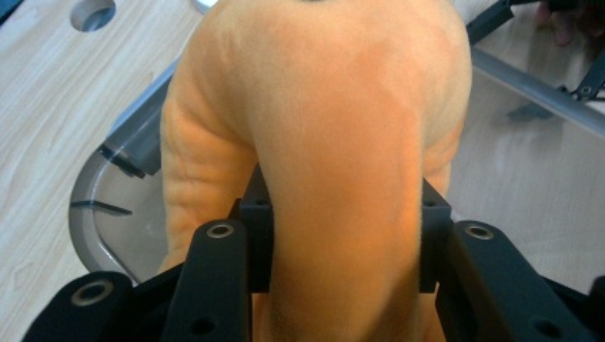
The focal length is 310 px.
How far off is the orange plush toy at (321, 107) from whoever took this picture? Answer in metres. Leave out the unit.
0.070
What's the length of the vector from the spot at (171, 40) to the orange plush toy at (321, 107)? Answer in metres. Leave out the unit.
0.297
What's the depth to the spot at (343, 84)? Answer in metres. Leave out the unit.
0.071
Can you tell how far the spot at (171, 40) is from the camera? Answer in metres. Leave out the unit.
0.308
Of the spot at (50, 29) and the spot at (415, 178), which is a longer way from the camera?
spot at (50, 29)
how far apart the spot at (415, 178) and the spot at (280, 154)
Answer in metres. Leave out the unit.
0.033
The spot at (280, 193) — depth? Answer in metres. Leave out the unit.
0.076
